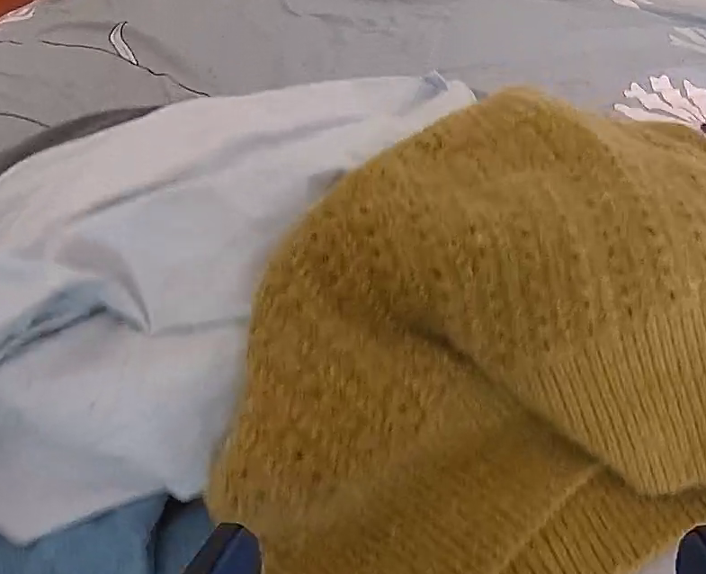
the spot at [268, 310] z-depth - 19.7 centimetres
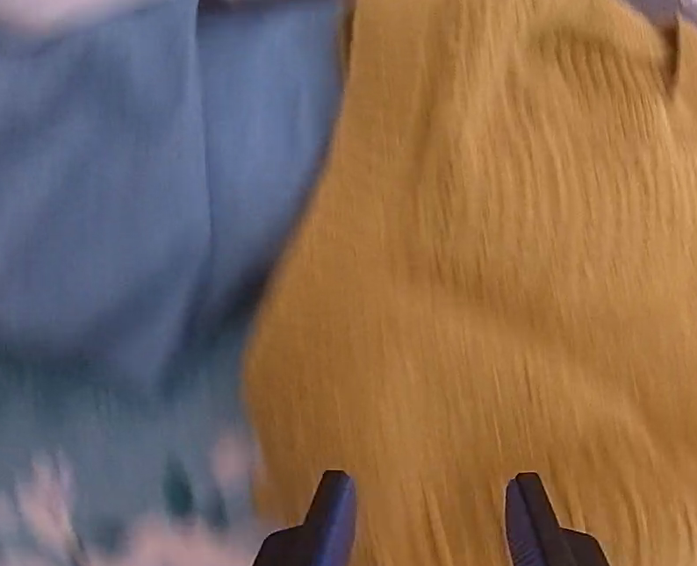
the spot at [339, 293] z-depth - 20.5 centimetres
